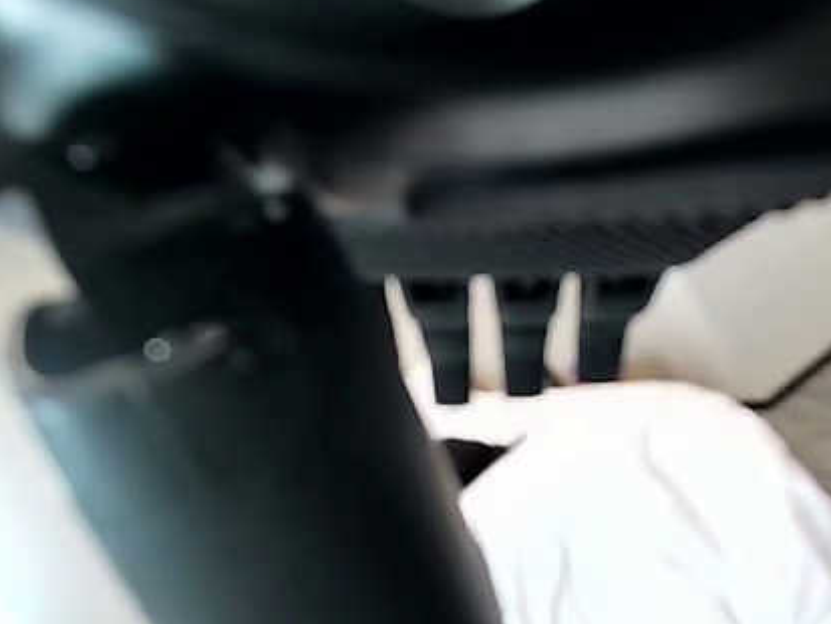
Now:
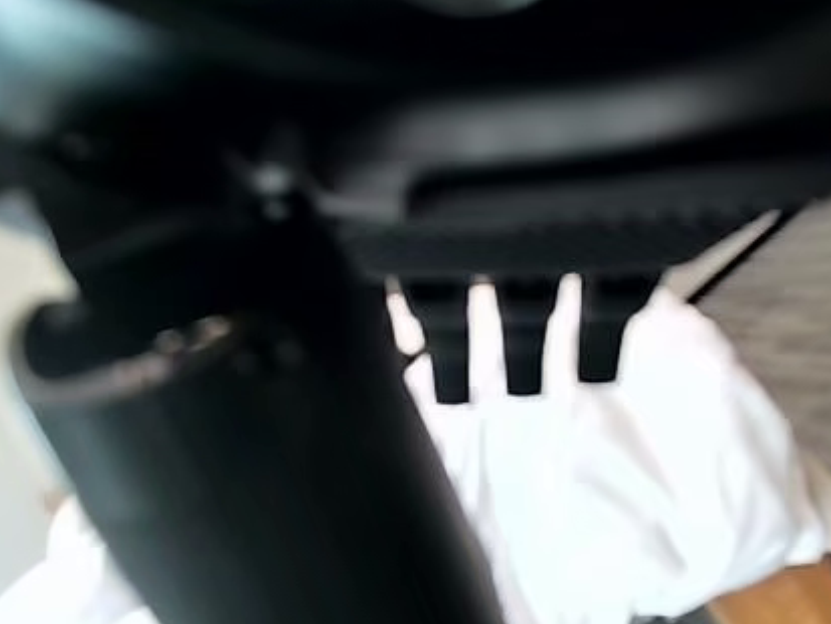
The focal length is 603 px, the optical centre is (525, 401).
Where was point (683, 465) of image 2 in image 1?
[746, 537]
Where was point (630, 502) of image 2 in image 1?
[700, 566]
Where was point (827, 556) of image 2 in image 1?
out of view
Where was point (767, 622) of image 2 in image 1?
out of view
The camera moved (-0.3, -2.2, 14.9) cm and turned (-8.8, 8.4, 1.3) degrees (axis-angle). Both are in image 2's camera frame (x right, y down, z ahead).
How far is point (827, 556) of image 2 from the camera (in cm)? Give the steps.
Match in image 1: out of view, so can't triangulate
Depth by eye ≈ 68.7 cm
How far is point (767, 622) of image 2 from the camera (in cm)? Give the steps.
Match in image 1: out of view, so can't triangulate
Depth by eye ≈ 69.7 cm
